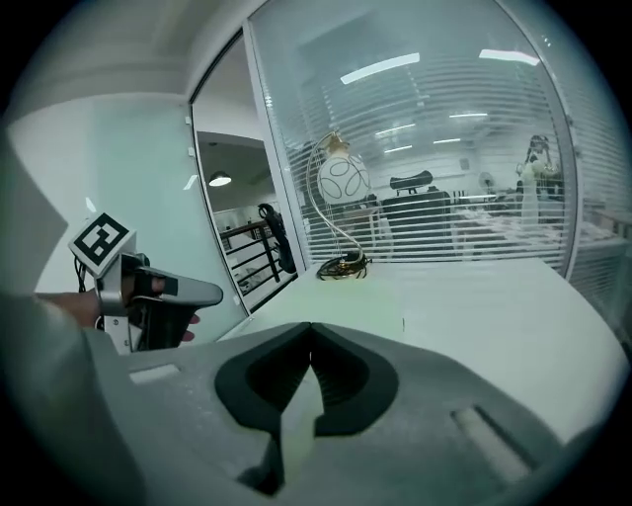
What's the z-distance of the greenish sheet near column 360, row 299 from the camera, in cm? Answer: 32.2 cm.
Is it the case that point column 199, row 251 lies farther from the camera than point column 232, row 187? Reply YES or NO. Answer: NO.
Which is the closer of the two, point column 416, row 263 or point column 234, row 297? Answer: Point column 416, row 263.
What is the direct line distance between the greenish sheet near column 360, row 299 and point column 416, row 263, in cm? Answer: 22.0 cm.
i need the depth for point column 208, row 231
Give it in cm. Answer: 109.5 cm.
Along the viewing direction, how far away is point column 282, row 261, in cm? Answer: 163.0 cm.
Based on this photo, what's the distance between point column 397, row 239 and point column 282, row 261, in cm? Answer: 135.4 cm.
